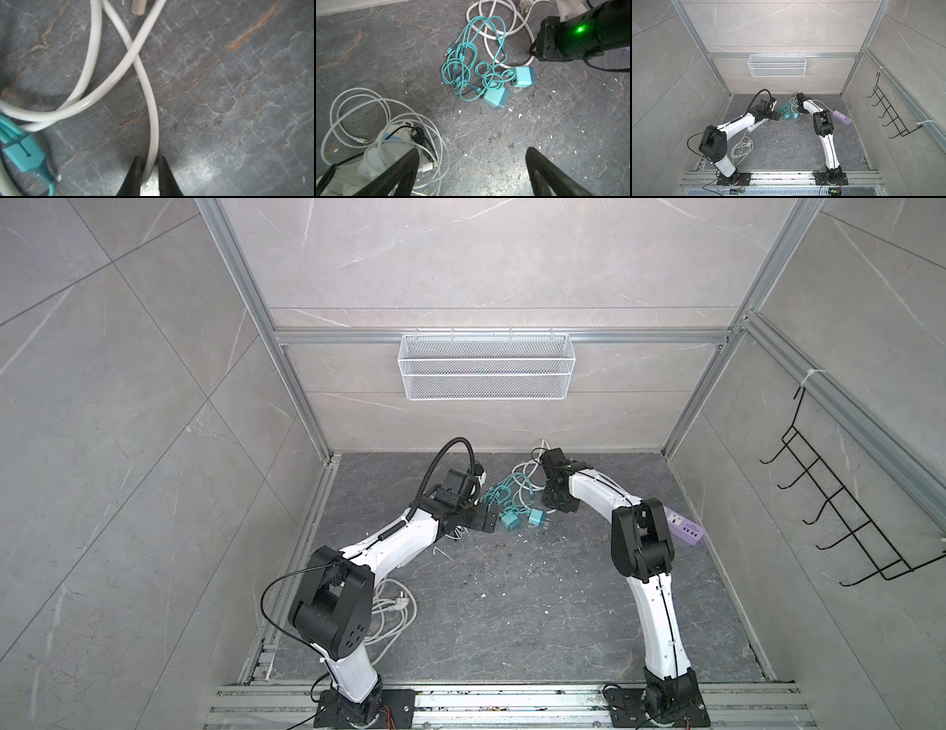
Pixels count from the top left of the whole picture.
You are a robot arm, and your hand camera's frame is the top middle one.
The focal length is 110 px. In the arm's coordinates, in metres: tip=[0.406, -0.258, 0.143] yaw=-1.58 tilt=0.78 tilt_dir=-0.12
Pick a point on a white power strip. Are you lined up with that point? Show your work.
White power strip: pixel (372, 157)
Going straight down, the gripper lands at: (464, 141)
Error right in the picture ≈ -0.108 m
Error up in the picture ≈ -0.007 m
Picture right, in the arm's axes = (cos(yaw), sin(yaw)) = (cos(-1.58), sin(-1.58)) = (-0.009, -1.000)
Picture up, in the arm's axes = (-sin(yaw), cos(yaw)) = (1.000, -0.009)
Move = error right · picture right + error up · picture up = -0.108 · (-0.009, -1.000) + (-0.007) · (1.000, -0.009) = (-0.006, 0.108) m
New position = tip + move = (0.406, -0.258) + (-0.006, 0.108) = (0.400, -0.150) m
Distance to move = √((-0.006)² + 0.108²) = 0.108 m
Lined up (within 0.02 m)? 0.108 ≥ 0.02, so no
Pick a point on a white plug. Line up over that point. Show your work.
White plug: pixel (524, 6)
Going straight down, the gripper lands at: (464, 141)
Error right in the picture ≈ 0.163 m
Error up in the picture ≈ 0.335 m
Picture right, in the arm's axes = (cos(yaw), sin(yaw)) = (cos(-1.58), sin(-1.58)) = (-0.009, -1.000)
Picture up, in the arm's axes = (-sin(yaw), cos(yaw)) = (1.000, -0.009)
Move = error right · picture right + error up · picture up = 0.163 · (-0.009, -1.000) + 0.335 · (1.000, -0.009) = (0.334, -0.166) m
New position = tip + move = (0.406, -0.258) + (0.334, -0.166) = (0.740, -0.424) m
Distance to move = √(0.334² + (-0.166)²) = 0.373 m
Lined up before moving (within 0.02 m)? 0.373 ≥ 0.02, so no
